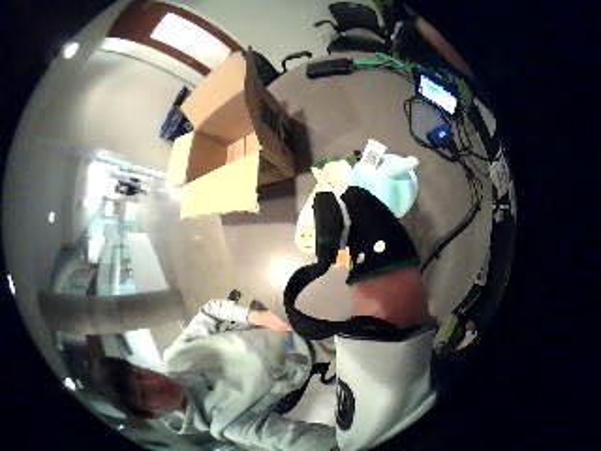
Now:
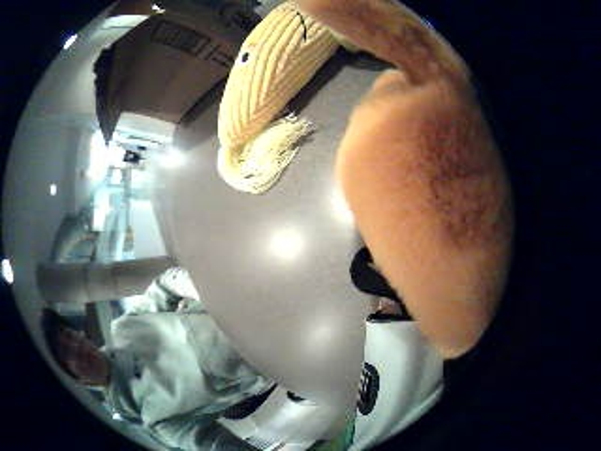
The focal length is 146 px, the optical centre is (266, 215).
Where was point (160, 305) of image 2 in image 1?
[210, 329]
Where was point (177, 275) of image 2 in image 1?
[222, 303]
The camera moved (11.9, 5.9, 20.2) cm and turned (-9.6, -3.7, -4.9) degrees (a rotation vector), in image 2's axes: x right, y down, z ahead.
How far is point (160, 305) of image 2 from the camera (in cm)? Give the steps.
In image 1: (210, 329)
Lens distortion: too large to triangulate
Depth by eye ~ 38.7 cm
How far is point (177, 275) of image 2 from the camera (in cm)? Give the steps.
In image 1: (222, 303)
Lens distortion: too large to triangulate
Depth by eye ~ 44.3 cm
